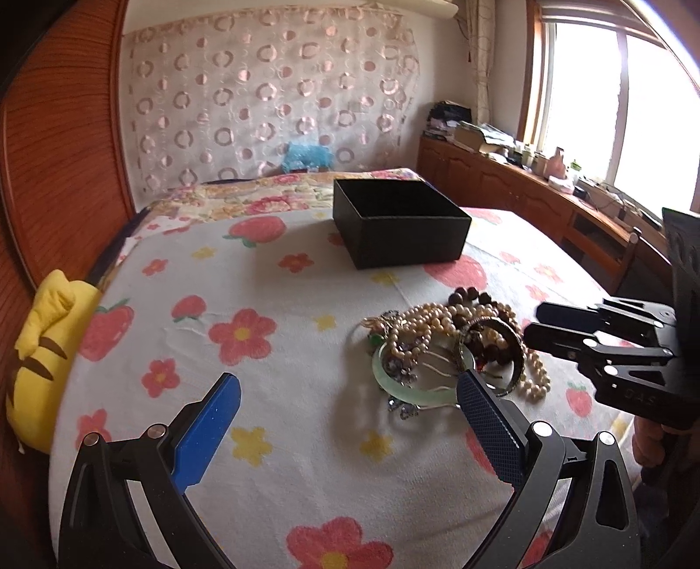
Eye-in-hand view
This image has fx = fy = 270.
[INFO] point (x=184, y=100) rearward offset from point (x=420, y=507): 116 cm.
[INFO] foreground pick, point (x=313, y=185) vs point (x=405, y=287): Point (x=405, y=287).
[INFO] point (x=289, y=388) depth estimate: 17 cm.
